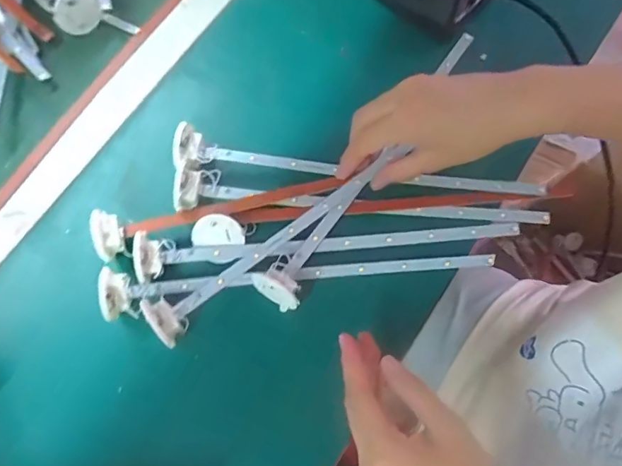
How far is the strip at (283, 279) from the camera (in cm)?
38.1
